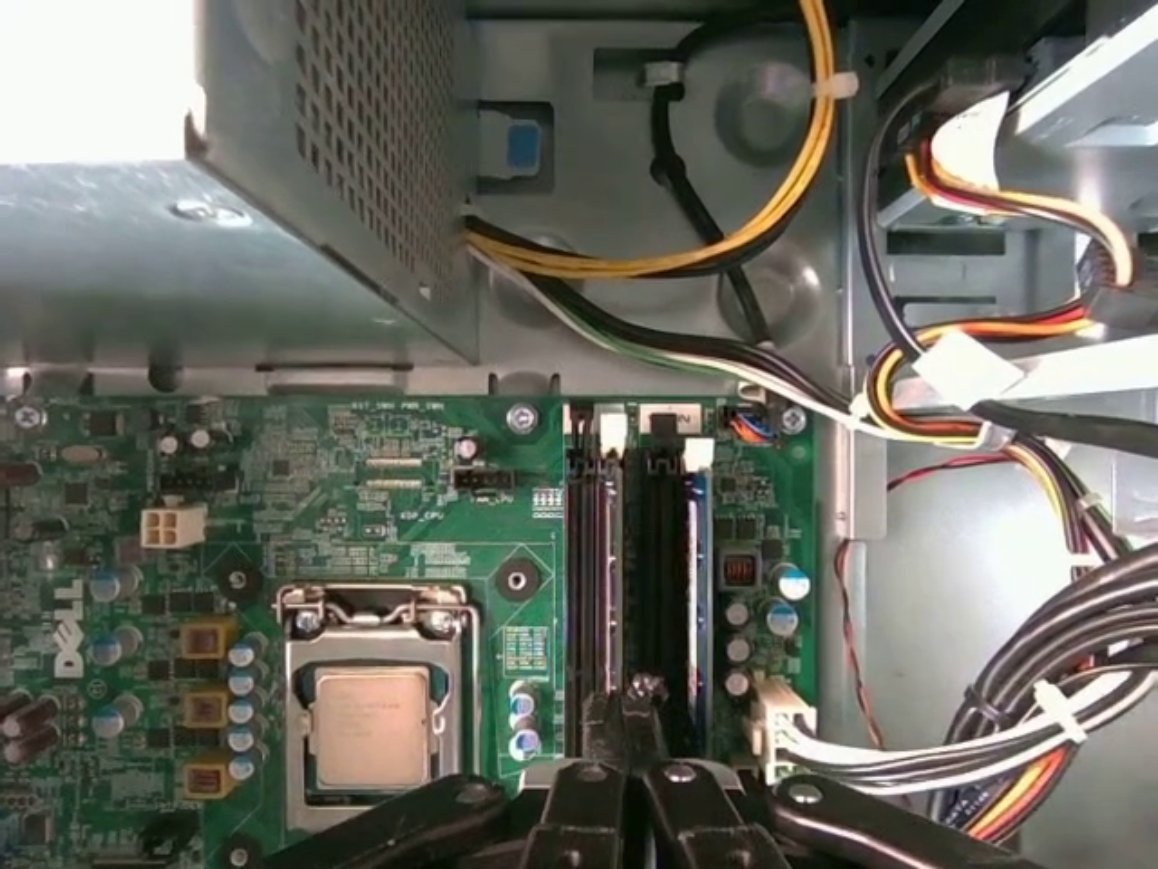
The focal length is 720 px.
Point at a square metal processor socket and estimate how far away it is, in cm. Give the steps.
Pixel: (371, 710)
Edge pixels: (370, 667), (370, 788)
Size in the image = 788 − 667 = 121 px
Real size ≈ 3.2 cm
Depth = focal length × real size / size in the image = 720 × 3.2 / 121 = 19.0 cm
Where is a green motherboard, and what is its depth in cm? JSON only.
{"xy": [283, 611], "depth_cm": 18.9}
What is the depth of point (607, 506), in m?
0.180
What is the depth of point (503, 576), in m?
0.192
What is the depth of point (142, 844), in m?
0.190
